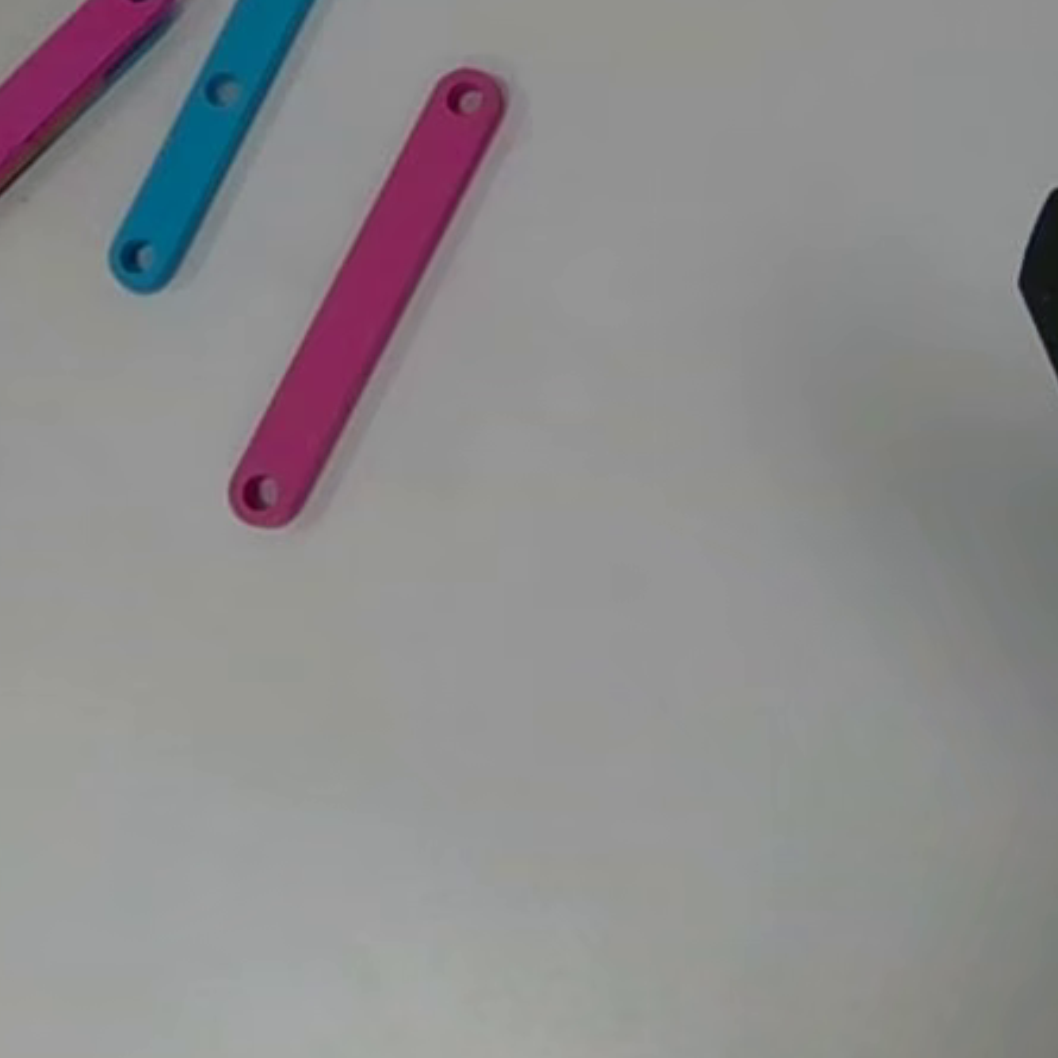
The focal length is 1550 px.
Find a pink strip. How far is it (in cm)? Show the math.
Pixel: (448, 146)
Endpoints: (251, 524), (483, 72)
Size in the image = sqrt((483 - 251)^2 + (524 - 72)^2) = 508 px
True size ≈ 13.1 cm
Distance = focal length * true size / size in the image = 1550 * 13.1 / 508 = 40.0 cm
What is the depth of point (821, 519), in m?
0.351
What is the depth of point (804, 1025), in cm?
32.4
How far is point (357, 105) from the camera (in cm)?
41.6
